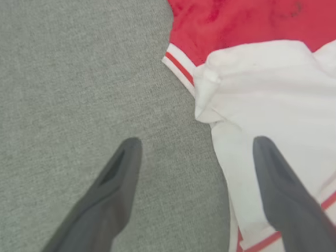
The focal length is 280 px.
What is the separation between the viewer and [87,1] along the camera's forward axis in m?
0.24

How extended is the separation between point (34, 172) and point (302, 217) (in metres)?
0.17

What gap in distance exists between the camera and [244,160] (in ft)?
0.55

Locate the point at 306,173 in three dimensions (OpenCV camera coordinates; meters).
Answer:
(0.081, 0.028, 0.155)

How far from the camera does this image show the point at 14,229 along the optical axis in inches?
7.35

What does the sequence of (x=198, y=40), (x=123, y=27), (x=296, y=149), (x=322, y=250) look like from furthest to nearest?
1. (x=123, y=27)
2. (x=198, y=40)
3. (x=296, y=149)
4. (x=322, y=250)

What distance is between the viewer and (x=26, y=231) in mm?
185

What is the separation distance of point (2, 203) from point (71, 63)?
104 mm

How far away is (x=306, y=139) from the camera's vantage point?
0.16 m

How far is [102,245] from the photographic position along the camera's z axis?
0.08 metres

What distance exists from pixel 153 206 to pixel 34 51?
0.485 feet

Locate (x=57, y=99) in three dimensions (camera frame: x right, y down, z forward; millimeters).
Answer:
(-76, -18, 209)

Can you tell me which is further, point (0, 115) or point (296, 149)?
point (0, 115)

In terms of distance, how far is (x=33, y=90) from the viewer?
215 mm

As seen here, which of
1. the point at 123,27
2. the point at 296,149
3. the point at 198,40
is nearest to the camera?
the point at 296,149

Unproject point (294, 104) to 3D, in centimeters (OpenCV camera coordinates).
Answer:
(8.0, -1.4, 16.9)

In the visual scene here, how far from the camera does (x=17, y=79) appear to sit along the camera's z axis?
220 millimetres

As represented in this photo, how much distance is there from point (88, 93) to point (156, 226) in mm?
102

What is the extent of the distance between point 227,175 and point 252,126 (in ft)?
0.11

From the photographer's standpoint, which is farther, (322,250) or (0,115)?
(0,115)

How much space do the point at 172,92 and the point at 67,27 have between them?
0.334 ft

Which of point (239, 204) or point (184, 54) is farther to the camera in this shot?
point (184, 54)

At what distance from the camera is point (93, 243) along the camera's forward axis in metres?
0.07
